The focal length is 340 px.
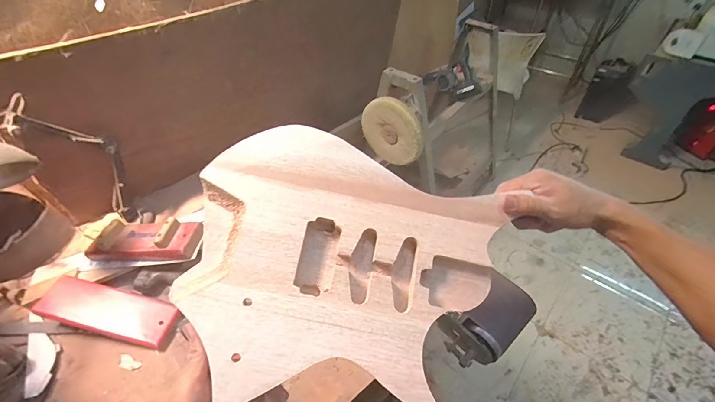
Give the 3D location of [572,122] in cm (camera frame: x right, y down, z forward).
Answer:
(153.8, -56.2, 243.1)

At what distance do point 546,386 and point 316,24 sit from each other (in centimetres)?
157.2

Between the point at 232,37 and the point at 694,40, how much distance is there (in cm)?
203.3

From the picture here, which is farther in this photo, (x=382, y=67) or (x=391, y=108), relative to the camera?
(x=382, y=67)

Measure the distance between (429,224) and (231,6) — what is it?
33.18 inches

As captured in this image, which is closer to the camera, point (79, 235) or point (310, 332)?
point (310, 332)

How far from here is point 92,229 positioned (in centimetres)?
99.4

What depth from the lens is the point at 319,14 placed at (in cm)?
113.0

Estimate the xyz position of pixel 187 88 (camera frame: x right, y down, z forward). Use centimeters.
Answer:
(-46.4, -30.8, 93.1)

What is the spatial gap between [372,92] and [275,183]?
1261 mm

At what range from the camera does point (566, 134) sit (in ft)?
7.754

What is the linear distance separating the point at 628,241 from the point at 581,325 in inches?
52.51

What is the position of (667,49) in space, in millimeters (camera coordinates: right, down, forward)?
(1550, -756, 1698)

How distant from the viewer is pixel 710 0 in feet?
6.040

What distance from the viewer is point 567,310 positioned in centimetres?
150.1

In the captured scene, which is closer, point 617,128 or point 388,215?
point 388,215

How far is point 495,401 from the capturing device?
4.234 ft

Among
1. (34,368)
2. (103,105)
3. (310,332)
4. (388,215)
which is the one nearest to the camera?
(310,332)

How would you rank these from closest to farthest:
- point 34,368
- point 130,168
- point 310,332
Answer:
point 310,332 → point 34,368 → point 130,168

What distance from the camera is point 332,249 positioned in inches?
15.38

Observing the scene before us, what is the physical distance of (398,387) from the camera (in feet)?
1.123

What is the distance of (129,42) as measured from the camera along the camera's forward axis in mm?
806

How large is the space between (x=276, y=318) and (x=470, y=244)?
0.753 feet
